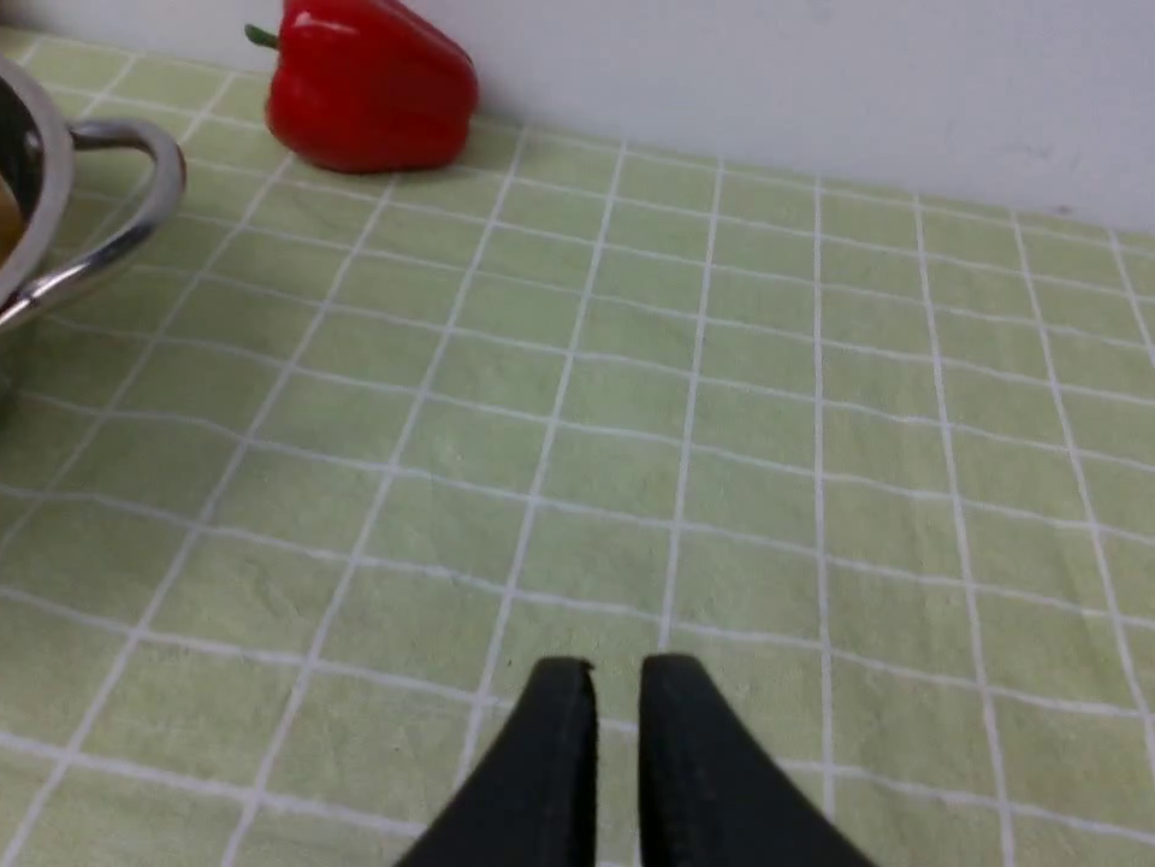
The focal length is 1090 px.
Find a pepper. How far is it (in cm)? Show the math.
Pixel: (372, 94)
Opposite edges: (271, 86), (477, 86)
Span in pixels = 477 - 271 = 206 px
Real span ≈ 8.8 cm
Depth = focal length × real span / span in pixels = 1090 × 8.8 / 206 = 46.6 cm
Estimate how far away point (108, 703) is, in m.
0.290
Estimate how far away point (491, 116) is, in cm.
54.7
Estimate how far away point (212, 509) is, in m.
0.342
